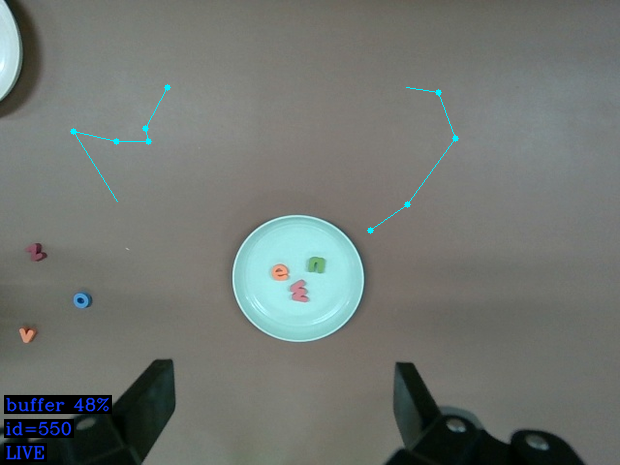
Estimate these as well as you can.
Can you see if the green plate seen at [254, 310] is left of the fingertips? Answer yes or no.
Yes.
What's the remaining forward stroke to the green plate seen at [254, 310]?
41.3 centimetres.
